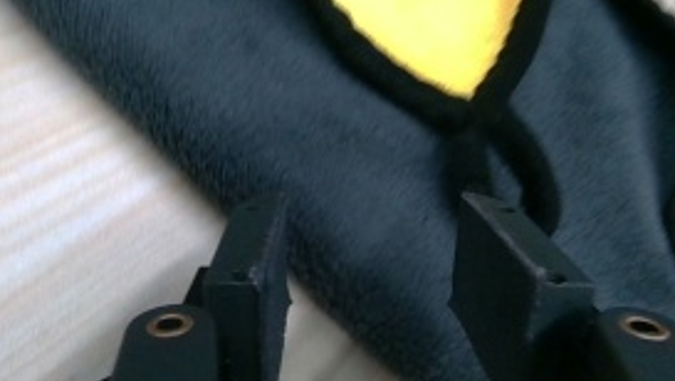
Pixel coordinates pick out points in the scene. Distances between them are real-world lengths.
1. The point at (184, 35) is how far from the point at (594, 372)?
119 millimetres
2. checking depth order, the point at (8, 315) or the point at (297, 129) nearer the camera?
the point at (8, 315)
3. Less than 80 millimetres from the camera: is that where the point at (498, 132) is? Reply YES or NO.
NO
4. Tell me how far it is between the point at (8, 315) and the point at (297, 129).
76 millimetres
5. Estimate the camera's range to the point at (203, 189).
134 millimetres
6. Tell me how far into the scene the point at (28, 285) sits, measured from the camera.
111 millimetres
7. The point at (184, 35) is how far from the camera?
138 millimetres
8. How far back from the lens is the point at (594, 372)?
67 millimetres
